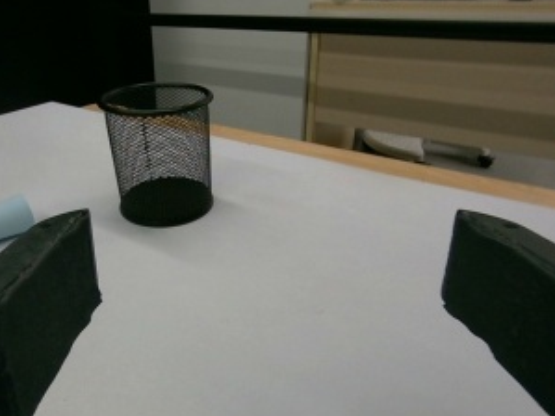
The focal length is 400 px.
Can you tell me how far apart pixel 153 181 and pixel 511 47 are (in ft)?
4.100

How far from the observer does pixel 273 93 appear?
1586 millimetres

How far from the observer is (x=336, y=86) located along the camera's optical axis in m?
1.500

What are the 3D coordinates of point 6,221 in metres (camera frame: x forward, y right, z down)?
(0.286, -0.206, 0.011)

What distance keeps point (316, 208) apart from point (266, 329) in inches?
5.86

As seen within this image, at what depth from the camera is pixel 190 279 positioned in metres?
0.266

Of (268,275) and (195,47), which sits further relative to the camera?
(195,47)

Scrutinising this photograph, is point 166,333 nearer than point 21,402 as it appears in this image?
No

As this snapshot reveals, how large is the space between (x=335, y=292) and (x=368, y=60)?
4.254 ft

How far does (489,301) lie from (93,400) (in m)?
0.177

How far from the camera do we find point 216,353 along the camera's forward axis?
8.41 inches

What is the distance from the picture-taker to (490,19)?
1.175 m

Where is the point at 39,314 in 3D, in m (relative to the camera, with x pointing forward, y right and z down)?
(0.065, -0.041, 0.018)

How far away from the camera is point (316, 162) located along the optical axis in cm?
44.8

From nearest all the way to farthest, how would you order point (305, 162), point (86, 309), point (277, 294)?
point (86, 309)
point (277, 294)
point (305, 162)

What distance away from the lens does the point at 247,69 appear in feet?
5.238

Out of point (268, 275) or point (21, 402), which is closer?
point (21, 402)

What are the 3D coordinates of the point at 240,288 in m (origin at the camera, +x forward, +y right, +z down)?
(0.261, -0.024, 0.052)

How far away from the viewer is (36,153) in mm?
452

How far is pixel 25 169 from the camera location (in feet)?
1.342

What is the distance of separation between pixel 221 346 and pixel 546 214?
298 millimetres

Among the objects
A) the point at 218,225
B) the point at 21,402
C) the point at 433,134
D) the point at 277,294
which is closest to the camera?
the point at 21,402

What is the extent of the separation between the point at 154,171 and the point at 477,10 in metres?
1.224
